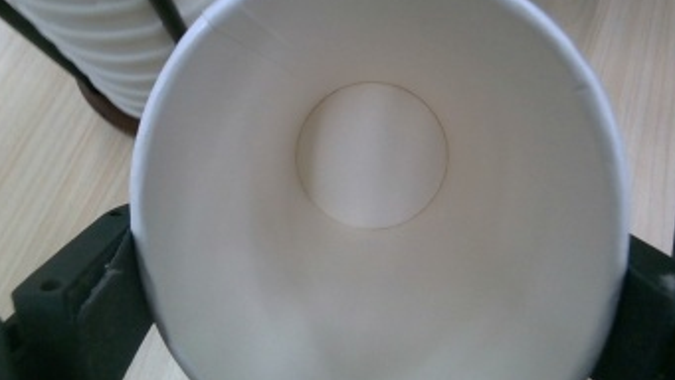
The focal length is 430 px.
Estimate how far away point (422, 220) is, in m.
0.126
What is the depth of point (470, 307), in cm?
9.3
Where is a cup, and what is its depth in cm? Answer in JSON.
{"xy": [377, 200], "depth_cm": 13.1}
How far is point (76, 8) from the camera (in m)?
0.128
